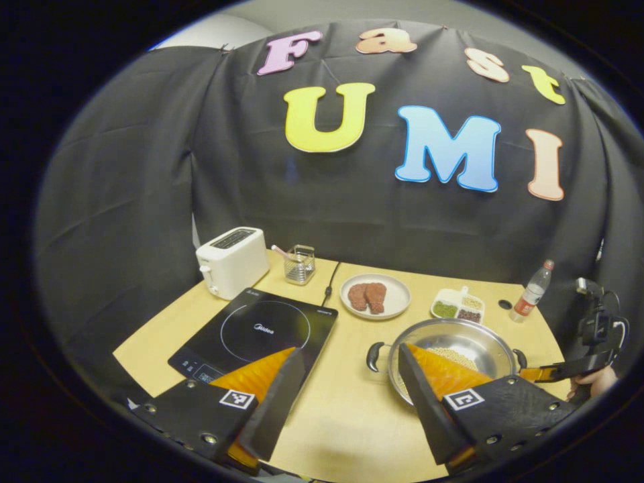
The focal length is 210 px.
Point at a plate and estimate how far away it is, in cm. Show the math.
Position in the image: (398, 296)
Edges: (340, 296), (410, 296)
Size in the image = 410 - 340 = 70 px
Physical size ≈ 22.1 cm
Distance from the camera = focal length · physical size / size in the image = 210 · 22.1 / 70 = 66.3 cm
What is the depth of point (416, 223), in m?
0.757
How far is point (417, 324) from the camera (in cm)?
44.4
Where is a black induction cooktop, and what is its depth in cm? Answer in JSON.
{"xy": [267, 323], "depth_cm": 45.3}
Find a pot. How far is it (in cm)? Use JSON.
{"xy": [455, 334], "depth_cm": 43.9}
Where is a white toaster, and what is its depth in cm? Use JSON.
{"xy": [231, 257], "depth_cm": 54.2}
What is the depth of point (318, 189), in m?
0.781
